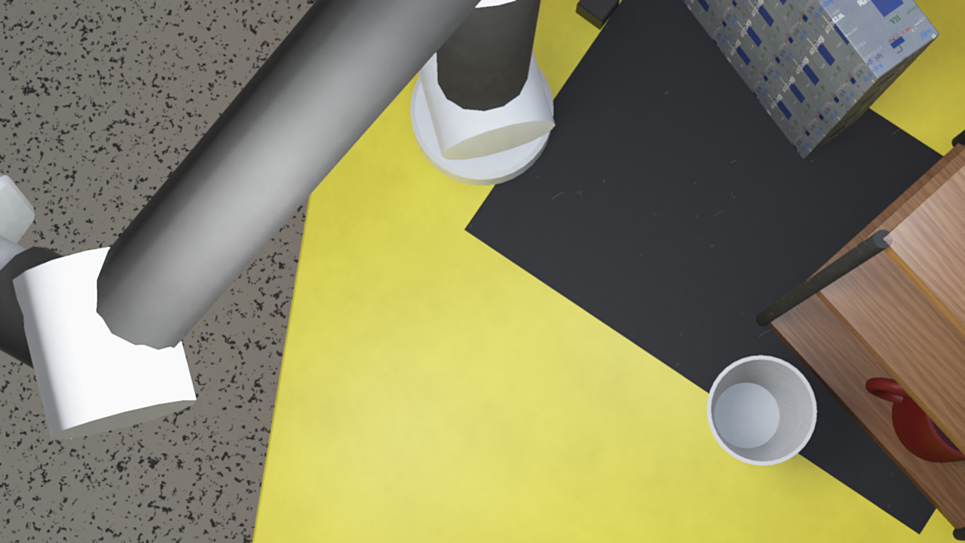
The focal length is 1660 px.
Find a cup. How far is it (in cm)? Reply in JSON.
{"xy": [761, 410], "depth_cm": 140.0}
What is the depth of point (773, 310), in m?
1.332
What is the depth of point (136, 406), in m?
0.995
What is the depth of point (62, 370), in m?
1.000
